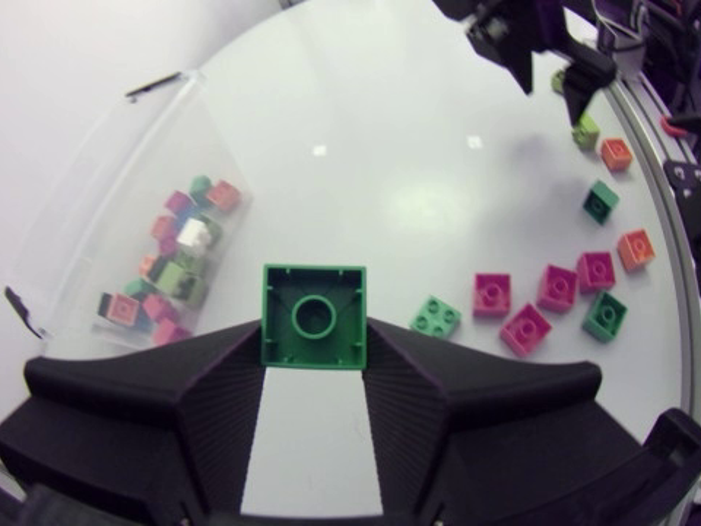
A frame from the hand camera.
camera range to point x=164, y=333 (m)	0.289
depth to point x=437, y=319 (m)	0.258
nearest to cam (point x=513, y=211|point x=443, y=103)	point x=513, y=211
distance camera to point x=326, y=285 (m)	0.106
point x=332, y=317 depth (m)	0.099
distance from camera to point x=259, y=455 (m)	0.256
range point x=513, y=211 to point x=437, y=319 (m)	0.140
